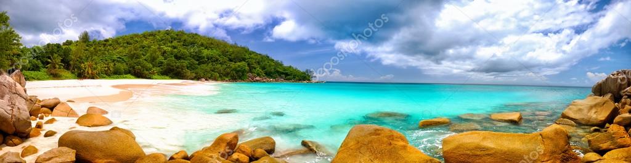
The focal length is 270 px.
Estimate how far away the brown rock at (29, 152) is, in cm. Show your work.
Endpoints: (20, 155), (38, 149)
True size ≈ 38.5 cm
Apparent size = √((38 − 20)² + (155 − 149)²) = 19 px
Depth = focal length × true size / apparent size = 270 × 38.5 / 19 = 547.1 cm
